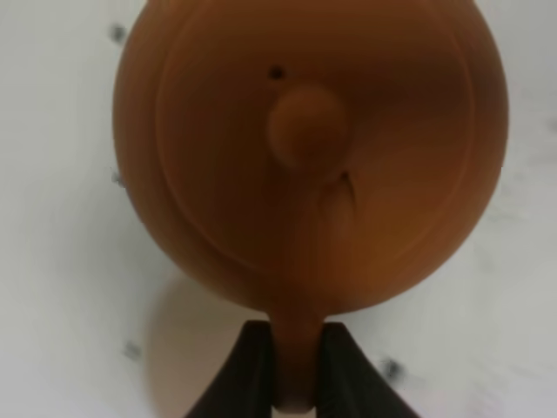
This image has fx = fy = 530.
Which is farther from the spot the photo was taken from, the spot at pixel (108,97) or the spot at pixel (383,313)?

spot at pixel (108,97)

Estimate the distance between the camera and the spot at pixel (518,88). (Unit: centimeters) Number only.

22.3

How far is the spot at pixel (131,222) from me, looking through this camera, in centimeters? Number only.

28.9

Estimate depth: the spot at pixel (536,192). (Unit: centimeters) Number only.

22.4

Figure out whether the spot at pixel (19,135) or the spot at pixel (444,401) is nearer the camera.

spot at pixel (444,401)

